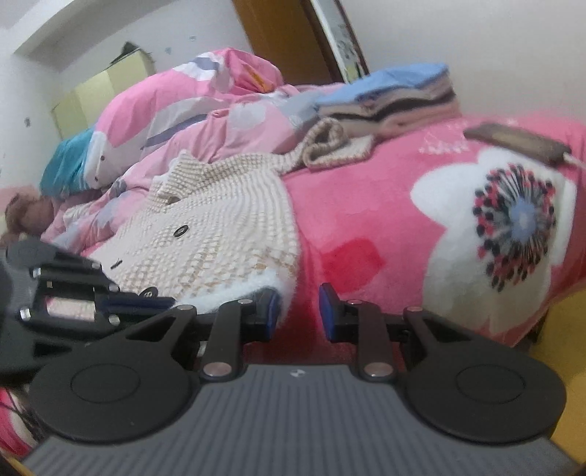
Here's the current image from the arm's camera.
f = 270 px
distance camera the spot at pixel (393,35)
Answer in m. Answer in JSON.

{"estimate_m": 1.294}

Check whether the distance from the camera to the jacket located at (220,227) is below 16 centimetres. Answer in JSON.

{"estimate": false}

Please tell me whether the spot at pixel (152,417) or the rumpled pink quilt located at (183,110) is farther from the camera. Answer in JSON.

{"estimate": "rumpled pink quilt located at (183,110)"}

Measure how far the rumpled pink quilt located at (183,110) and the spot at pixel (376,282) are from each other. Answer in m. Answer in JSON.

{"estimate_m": 0.819}

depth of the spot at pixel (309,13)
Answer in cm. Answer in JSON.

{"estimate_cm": 214.2}

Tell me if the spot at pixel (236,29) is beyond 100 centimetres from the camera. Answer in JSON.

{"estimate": true}

